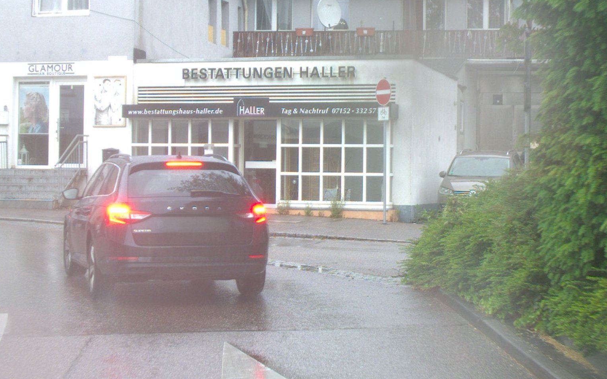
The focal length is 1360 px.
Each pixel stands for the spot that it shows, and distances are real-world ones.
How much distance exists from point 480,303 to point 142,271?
125 inches

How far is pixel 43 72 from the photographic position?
34736 millimetres

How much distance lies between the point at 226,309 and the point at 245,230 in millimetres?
770

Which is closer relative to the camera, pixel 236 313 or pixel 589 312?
pixel 589 312

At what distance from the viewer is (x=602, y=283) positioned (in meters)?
8.33

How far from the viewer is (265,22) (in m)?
43.0

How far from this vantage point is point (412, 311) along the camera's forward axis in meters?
12.8

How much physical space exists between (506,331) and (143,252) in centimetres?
387

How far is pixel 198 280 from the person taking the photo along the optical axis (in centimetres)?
1296

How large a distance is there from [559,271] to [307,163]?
27.6 meters

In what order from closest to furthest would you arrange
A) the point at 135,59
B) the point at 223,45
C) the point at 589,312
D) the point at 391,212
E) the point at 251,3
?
the point at 589,312, the point at 391,212, the point at 135,59, the point at 223,45, the point at 251,3

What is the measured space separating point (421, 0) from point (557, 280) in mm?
33356

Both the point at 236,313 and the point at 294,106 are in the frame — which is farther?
the point at 294,106

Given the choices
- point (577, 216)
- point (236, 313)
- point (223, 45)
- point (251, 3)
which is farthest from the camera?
point (251, 3)

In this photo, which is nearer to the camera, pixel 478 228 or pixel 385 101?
pixel 478 228

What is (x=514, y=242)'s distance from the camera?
445 inches

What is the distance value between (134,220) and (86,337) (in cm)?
182

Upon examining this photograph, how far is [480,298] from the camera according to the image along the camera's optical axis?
1239cm

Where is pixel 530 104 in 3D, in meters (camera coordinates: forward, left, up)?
(42.00, -6.97, 2.61)

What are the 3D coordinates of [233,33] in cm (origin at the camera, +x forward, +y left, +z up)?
(4102, 212, 468)

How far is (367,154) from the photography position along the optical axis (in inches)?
1282

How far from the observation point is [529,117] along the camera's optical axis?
41971 mm

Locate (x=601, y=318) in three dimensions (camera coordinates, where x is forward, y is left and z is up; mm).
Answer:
(8396, -1827, -786)
